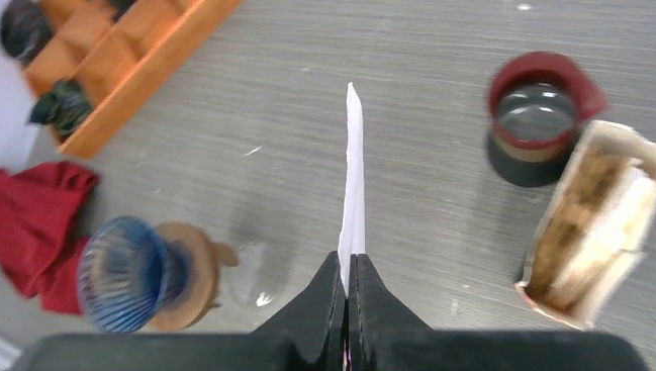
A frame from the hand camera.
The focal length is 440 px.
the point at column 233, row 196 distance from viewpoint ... 571 millimetres
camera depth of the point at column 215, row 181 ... 587 millimetres
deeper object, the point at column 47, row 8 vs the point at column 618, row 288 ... the point at column 47, row 8
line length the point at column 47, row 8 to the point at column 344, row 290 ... 835 millimetres
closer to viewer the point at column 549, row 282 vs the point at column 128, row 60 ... the point at column 549, row 282
